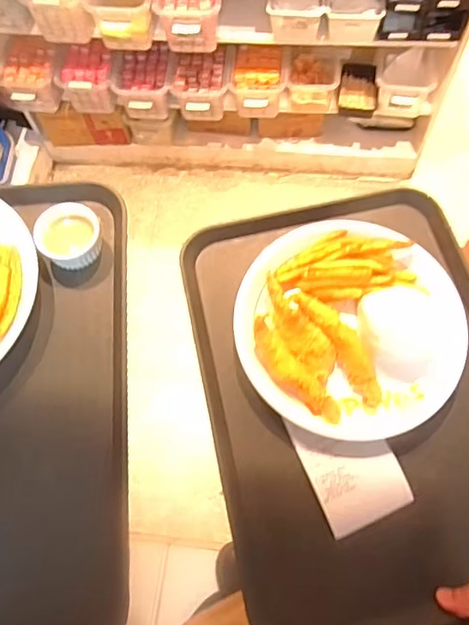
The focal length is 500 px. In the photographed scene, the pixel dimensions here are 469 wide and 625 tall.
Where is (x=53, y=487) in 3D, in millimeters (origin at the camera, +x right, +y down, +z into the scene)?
(-141, 136, 406)

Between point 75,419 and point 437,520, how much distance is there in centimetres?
32.7

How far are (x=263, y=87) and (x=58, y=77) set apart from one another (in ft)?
2.335

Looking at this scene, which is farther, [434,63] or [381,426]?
[434,63]

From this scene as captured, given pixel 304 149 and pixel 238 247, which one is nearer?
pixel 238 247

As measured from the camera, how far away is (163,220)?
6.689 ft

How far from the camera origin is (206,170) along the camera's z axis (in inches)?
83.14

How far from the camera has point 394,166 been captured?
197.4 cm

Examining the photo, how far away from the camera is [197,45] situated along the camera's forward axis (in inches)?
59.09

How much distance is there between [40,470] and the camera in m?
0.412

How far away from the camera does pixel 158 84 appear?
169.4 centimetres

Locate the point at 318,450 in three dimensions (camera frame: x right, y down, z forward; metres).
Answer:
(0.078, 0.128, 0.469)

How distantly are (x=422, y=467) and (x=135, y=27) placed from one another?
1.457m

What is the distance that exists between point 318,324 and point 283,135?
64.84 inches

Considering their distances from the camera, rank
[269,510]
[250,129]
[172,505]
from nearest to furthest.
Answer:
[269,510]
[172,505]
[250,129]

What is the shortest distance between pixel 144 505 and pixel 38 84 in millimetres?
1433

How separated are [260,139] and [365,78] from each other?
0.466 metres

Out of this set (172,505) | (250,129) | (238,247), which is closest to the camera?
(238,247)

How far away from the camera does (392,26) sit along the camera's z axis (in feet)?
4.749

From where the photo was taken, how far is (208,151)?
2073 mm

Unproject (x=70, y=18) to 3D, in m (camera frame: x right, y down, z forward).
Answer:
(-0.498, -0.897, 1.480)

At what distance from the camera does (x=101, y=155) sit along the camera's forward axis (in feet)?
7.022
